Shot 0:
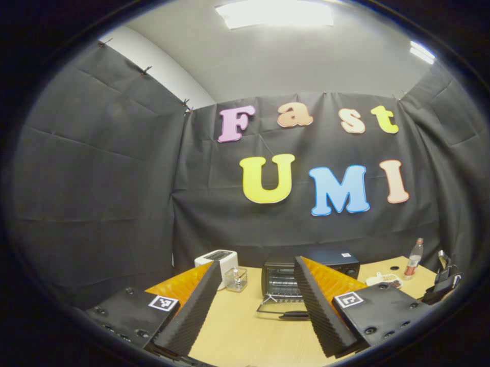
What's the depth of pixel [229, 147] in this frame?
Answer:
Around 116.3cm.
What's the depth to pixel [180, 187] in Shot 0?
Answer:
Around 114.3cm.
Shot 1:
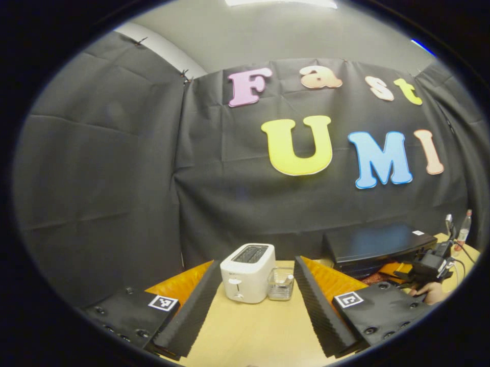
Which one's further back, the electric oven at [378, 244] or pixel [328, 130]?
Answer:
Pixel [328, 130].
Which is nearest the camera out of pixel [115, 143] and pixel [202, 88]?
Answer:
Pixel [115, 143].
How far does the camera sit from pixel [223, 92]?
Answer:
Around 92.7cm.
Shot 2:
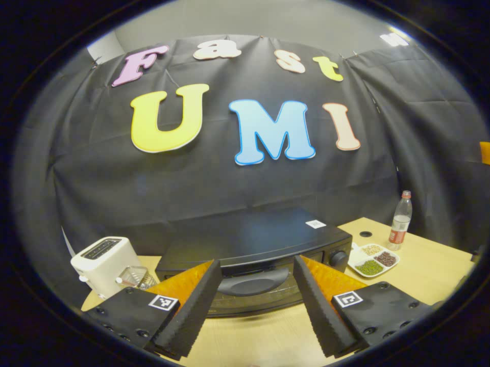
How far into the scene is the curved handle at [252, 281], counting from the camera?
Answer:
Around 19.2cm.
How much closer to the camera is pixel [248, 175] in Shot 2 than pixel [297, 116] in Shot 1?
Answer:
12.9cm.
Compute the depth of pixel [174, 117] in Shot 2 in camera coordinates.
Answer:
Around 57.6cm.
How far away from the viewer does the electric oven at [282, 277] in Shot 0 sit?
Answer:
Around 56.2cm.
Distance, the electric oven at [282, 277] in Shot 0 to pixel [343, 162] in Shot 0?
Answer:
Around 83.2cm.
